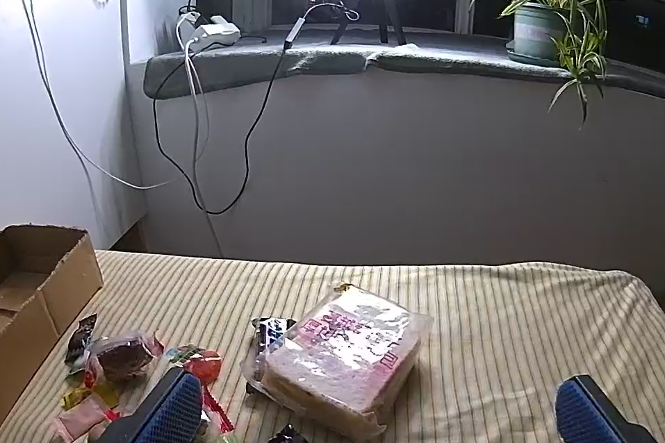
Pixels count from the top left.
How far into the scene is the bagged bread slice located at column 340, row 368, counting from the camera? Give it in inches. It's 11.0 in away.
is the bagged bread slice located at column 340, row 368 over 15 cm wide No
